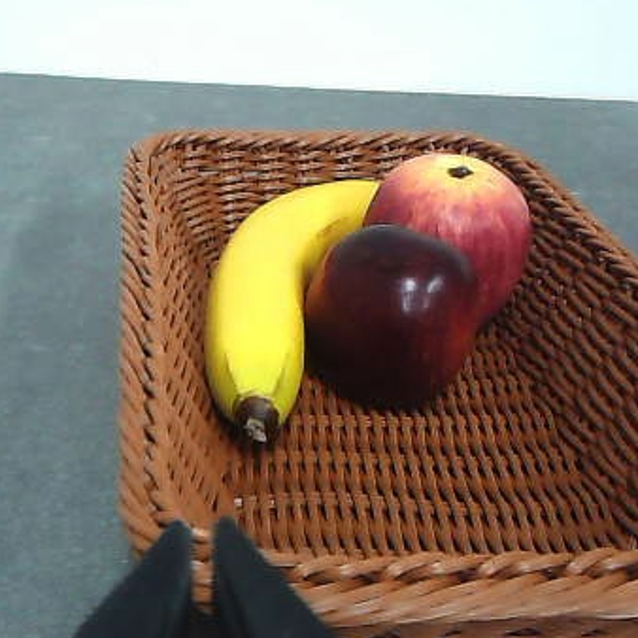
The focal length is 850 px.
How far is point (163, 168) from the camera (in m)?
0.407
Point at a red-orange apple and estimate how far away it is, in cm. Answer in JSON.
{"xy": [459, 201], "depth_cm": 34.0}
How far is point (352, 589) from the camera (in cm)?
19.2
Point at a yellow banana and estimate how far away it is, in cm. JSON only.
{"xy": [270, 257], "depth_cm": 35.5}
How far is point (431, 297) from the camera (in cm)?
30.2
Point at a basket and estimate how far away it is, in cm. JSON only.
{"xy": [589, 497], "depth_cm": 29.3}
